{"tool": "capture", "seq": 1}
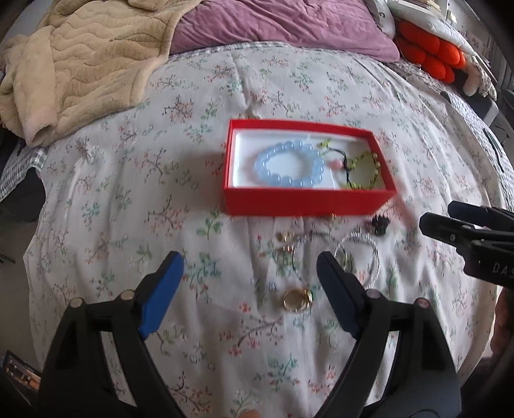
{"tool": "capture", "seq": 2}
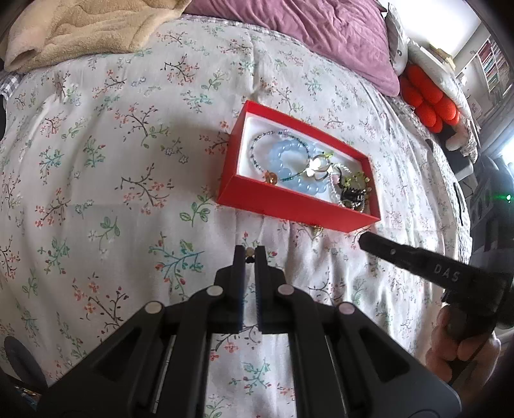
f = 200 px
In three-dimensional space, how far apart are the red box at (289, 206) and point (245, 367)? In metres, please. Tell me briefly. I get 0.157 m.
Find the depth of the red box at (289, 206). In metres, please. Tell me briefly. Roughly 0.181 m from the viewpoint.
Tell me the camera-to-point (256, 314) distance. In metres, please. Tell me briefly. Depth: 0.160 m.
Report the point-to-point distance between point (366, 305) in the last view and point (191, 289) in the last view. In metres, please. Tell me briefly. It's about 0.219 m.
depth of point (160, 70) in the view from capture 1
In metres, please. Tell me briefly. About 0.335 m from the camera.
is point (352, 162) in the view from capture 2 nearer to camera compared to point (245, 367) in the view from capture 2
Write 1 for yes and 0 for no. 0
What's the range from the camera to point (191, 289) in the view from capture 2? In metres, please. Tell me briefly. Point (191, 289) in the view from capture 2 sits about 0.151 m away.
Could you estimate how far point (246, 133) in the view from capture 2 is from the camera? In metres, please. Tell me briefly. Maybe 0.187 m.
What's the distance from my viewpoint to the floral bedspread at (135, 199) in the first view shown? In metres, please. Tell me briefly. Approximately 0.229 m.
